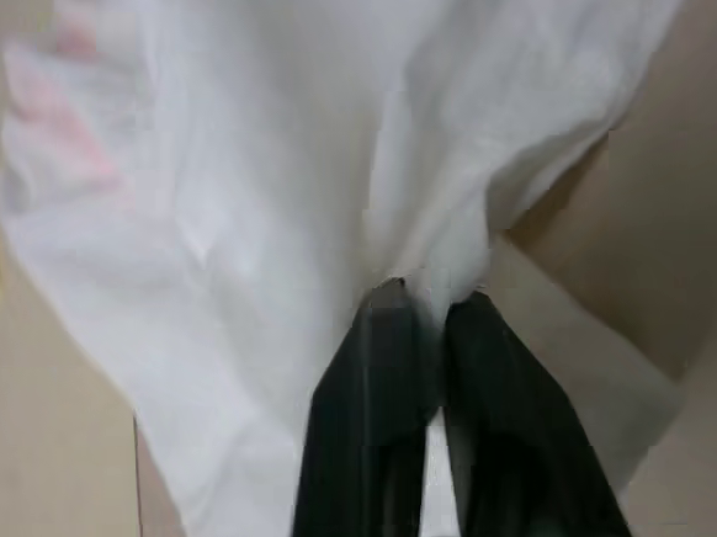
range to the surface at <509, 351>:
6.9 cm
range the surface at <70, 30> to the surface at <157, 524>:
25.1 cm
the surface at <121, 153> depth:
22.5 cm
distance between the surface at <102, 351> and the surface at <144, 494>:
7.4 cm
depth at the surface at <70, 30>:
24.6 cm
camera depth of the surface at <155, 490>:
23.1 cm
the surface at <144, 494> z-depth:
23.8 cm
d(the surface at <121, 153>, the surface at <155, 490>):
16.1 cm
